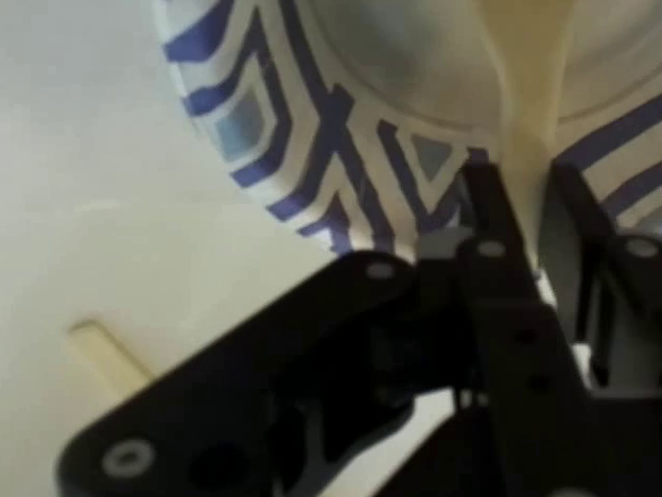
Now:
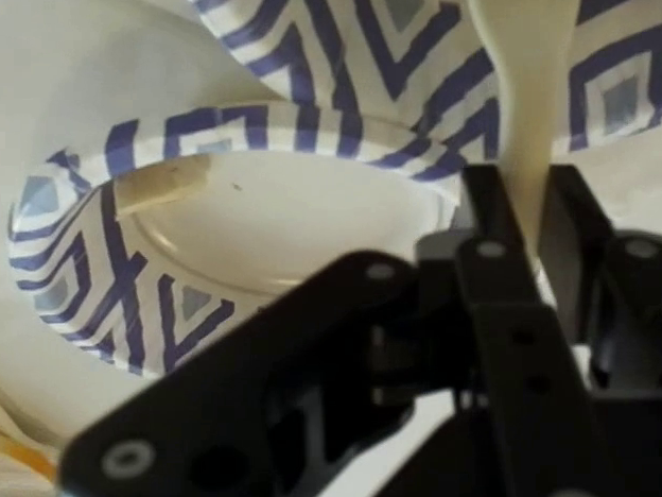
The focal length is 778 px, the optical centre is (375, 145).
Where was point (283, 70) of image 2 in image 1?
moved
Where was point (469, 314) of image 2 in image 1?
on the gripper
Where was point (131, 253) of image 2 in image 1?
[329, 86]
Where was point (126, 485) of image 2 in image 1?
on the gripper
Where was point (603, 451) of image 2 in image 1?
on the gripper
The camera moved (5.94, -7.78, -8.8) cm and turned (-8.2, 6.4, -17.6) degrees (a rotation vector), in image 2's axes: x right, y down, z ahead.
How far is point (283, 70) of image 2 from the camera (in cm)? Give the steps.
Same point in image 1: it moved, so can't triangulate
Depth ≈ 16.7 cm
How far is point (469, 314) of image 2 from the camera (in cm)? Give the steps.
Same point in image 1: it moves with the camera, so can't triangulate
Depth ≈ 10.3 cm
